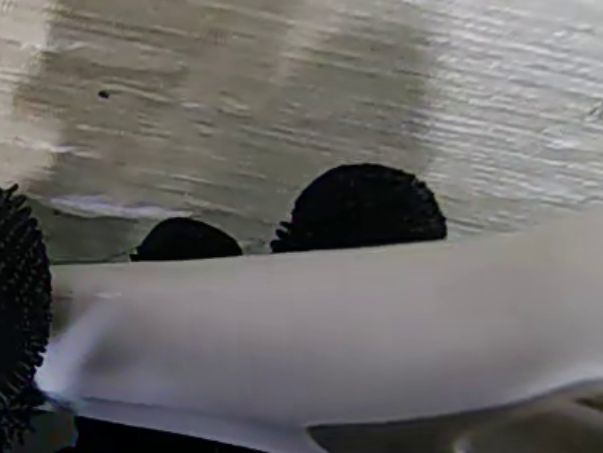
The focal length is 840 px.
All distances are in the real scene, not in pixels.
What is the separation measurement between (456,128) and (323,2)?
27mm

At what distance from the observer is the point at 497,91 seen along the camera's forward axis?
0.108 m

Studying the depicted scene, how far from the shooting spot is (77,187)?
0.391 feet

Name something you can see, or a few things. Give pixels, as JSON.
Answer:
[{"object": "pale handle", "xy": [413, 375]}]

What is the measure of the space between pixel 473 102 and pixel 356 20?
0.065 ft

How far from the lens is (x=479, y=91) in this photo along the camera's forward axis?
0.352ft

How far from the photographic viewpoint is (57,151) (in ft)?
0.366

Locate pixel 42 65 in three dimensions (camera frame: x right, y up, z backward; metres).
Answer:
(-0.030, 0.019, -0.097)

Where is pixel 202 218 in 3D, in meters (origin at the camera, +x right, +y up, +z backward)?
(-0.015, 0.001, -0.128)

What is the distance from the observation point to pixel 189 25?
94mm

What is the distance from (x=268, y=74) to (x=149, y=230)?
33mm

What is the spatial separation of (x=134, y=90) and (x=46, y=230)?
1.50 inches

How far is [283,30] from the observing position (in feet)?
0.316

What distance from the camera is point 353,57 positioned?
0.101m

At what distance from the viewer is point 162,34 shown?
0.095 m
